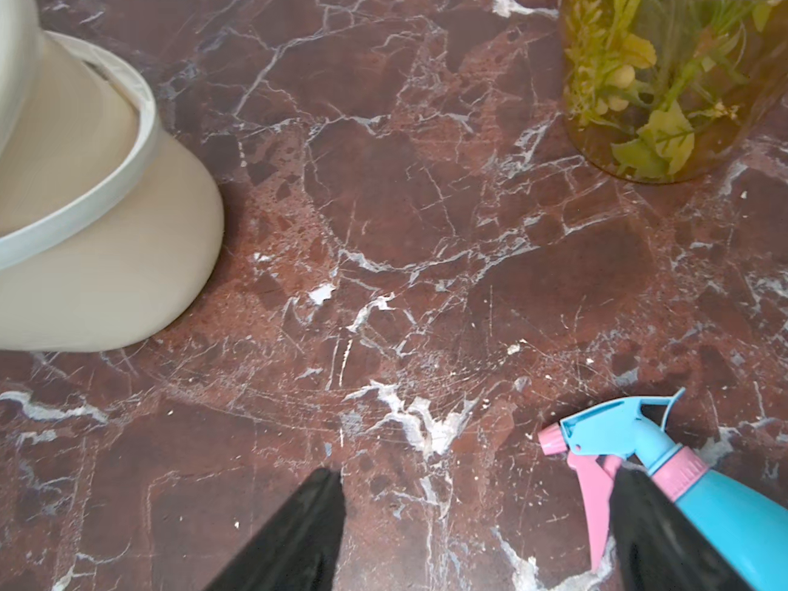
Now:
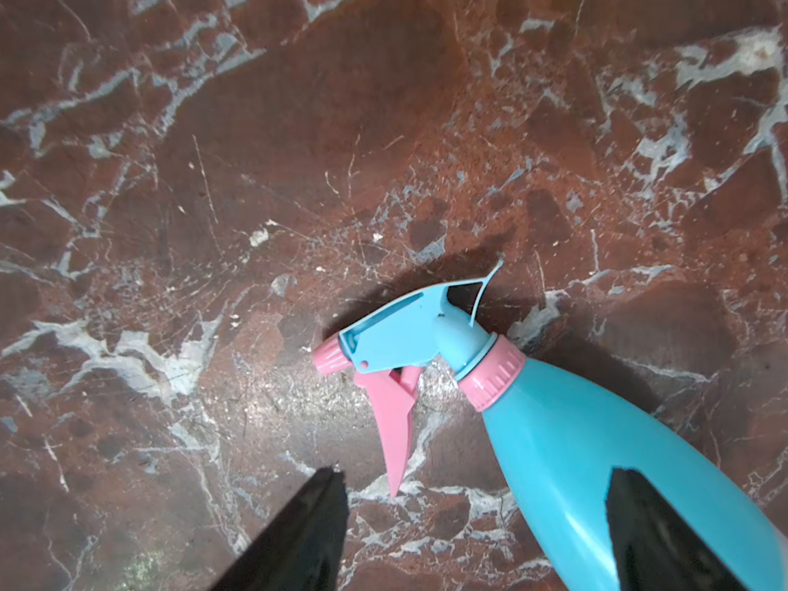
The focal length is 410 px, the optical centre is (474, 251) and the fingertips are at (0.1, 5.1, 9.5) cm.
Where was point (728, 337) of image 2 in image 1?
out of view
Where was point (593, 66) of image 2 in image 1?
[742, 270]
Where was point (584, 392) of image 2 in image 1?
[765, 508]
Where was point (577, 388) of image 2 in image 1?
[758, 502]
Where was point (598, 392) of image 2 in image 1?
[778, 511]
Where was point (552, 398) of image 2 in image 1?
[735, 505]
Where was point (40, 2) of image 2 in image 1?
[438, 218]
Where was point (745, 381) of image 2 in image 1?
out of view
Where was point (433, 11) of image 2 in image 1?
[636, 234]
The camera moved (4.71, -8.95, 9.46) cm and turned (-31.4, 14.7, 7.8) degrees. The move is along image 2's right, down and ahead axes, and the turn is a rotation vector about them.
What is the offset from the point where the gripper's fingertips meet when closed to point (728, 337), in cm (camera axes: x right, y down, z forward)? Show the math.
Match in image 1: out of view, so can't triangulate
Depth by eye: about 21.7 cm
Right of the camera: about 13.5 cm
Down from the camera: about 4.2 cm
Offset = (right, down, depth) - fingertips = (13.5, 4.2, 21.7) - (0.1, 5.1, 9.5) = (13.4, -0.9, 12.2) cm
Between the fingers? no
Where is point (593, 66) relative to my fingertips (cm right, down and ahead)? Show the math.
Match in image 1: (742, 270)
Lens distortion: small, but non-square pixels can throw off triangulation
Depth by eye: about 18.2 cm
Right of the camera: about 5.3 cm
Down from the camera: about -7.7 cm
Offset = (right, down, depth) - fingertips = (5.3, -7.7, 18.2) - (0.1, 5.1, 9.5) = (5.2, -12.8, 8.7) cm
Between the fingers? no
